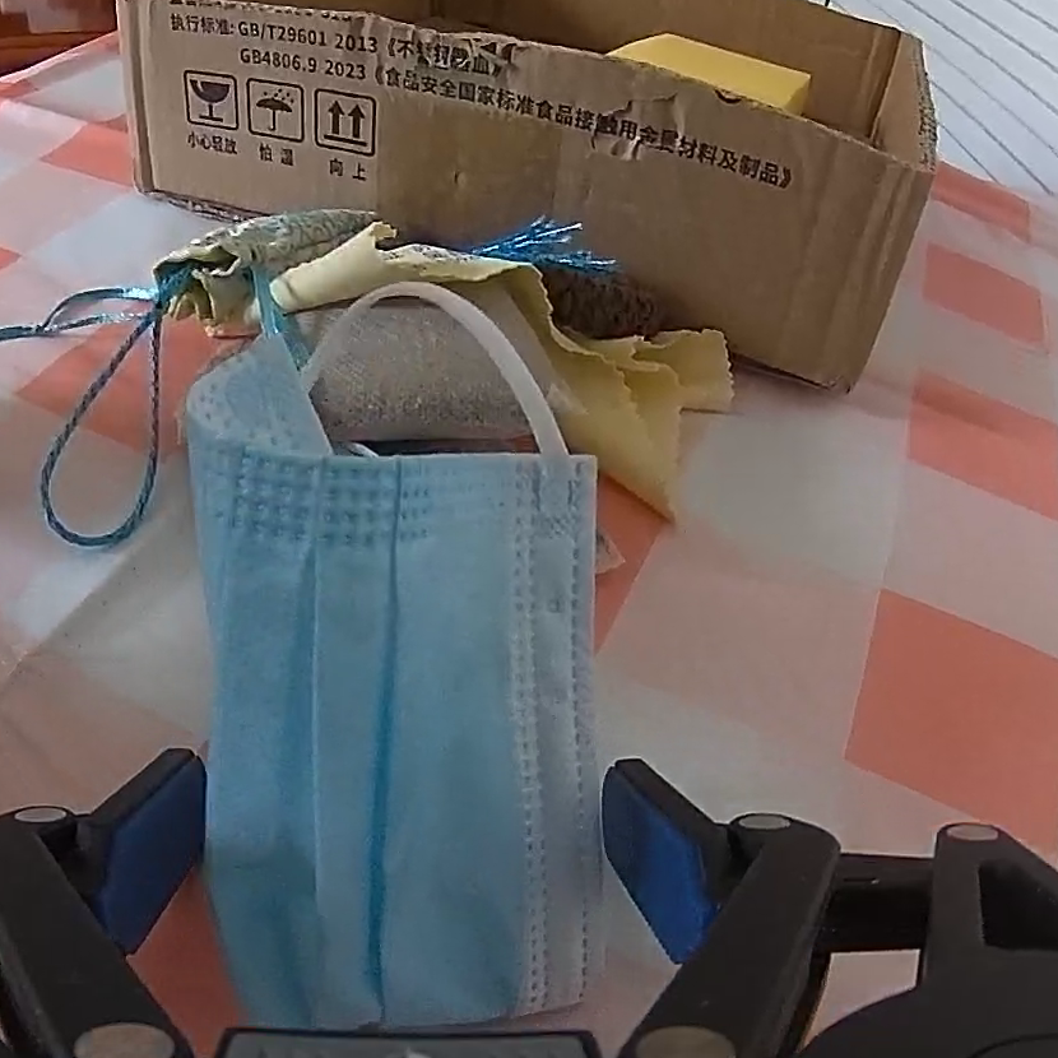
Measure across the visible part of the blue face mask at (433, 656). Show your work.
Real span ≈ 5.2 cm
Edge pixels: (212, 667), (592, 649)
Apparent span = √((592 − 212)² + (667 − 649)²) = 380 px
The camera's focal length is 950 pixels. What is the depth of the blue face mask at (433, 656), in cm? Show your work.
Distance from the camera = focal length × real span / apparent span = 950 × 5.2 / 380 = 13.0 cm
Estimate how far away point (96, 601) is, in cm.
19.1
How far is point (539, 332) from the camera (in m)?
0.21
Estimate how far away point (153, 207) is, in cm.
31.1
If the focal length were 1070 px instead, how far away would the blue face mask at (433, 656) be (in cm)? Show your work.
Distance from the camera = focal length × real span / apparent span = 1070 × 5.2 / 380 = 14.6 cm
